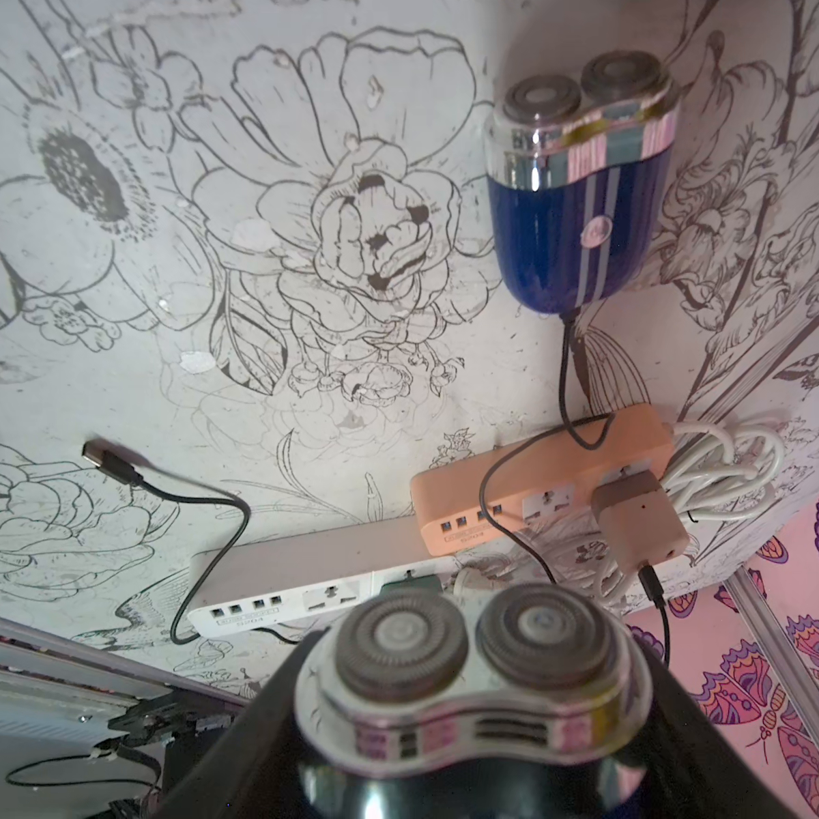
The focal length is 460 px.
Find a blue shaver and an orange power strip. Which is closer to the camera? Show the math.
Blue shaver: pixel (577, 143), depth ≈ 12.1 cm
Orange power strip: pixel (541, 487), depth ≈ 26.7 cm
Comparison: 12.1 < 26.7
Closer: blue shaver
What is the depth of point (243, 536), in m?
0.271
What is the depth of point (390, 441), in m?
0.245
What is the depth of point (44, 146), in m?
0.117
